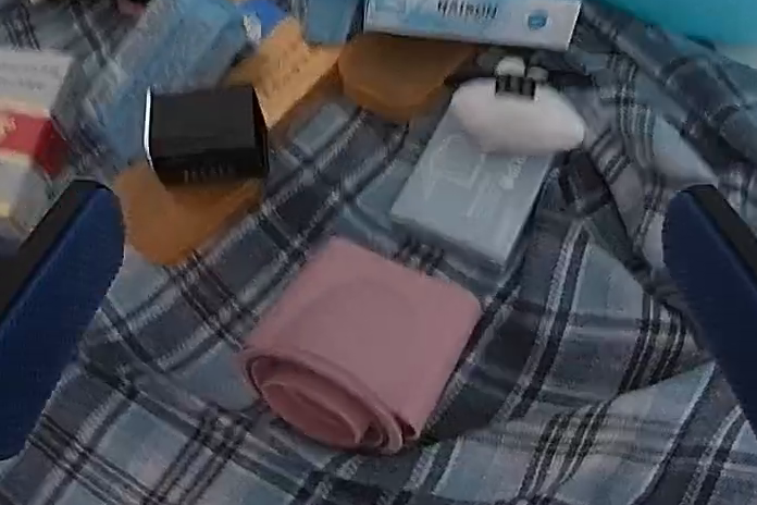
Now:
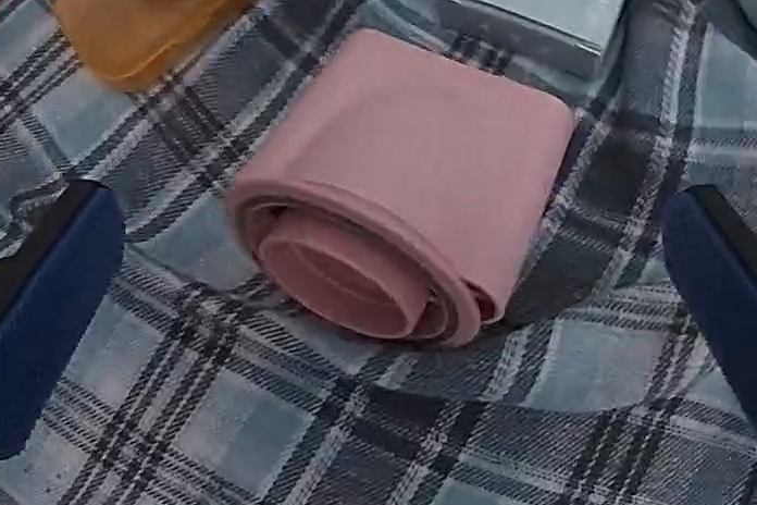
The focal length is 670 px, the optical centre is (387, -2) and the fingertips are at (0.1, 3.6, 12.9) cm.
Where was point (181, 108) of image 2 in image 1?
[202, 281]
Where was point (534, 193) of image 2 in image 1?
[448, 356]
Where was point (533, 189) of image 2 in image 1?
[448, 354]
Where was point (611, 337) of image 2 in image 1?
[496, 453]
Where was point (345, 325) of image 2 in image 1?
[315, 437]
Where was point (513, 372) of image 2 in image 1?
[426, 472]
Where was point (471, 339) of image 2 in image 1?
[398, 450]
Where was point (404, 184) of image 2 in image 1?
[357, 348]
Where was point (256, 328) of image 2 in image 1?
[255, 435]
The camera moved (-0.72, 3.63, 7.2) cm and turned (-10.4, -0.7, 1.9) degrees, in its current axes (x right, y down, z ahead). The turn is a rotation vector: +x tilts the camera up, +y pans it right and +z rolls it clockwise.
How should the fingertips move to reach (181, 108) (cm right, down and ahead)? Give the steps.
Same point in image 1: (202, 281)
Lens distortion: too large to triangulate
Depth ≈ 18.0 cm
Right of the camera ≈ -5.8 cm
Down from the camera ≈ 3.1 cm
Offset = (right, down, depth) - fingertips = (-5.8, 3.1, 18.0) - (0.1, 3.6, 12.9) = (-5.9, -0.5, 5.1) cm
Would the fingertips close on that exact spot? no
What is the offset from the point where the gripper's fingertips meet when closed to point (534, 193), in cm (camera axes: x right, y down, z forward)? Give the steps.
Same point in image 1: (448, 356)
Lens distortion: large, but it mostly cancels out here
Without the rotation = (448, 356) rotated by (10.4, 0.7, -1.9) degrees = (461, 210)
Parallax in x = 461 - 534 = -73 px
Pixels from centre = 461 - 387 = 74 px
Depth = (focal length × move right - pixels from centre × move ahead) / parallax = (670 × (-0.72) - 74 × 7.2) / (-73) = (-482.4 - 532.8) / (-73) = -1015.2 / (-73) = 13.9 cm
Right of the camera ≈ 3.2 cm
Down from the camera ≈ 4.3 cm
Offset = (right, down, depth) - fingertips = (3.2, 4.3, 13.9) - (0.1, 3.6, 12.9) = (3.1, 0.7, 1.0) cm
Would the fingertips close on that exact spot? maybe
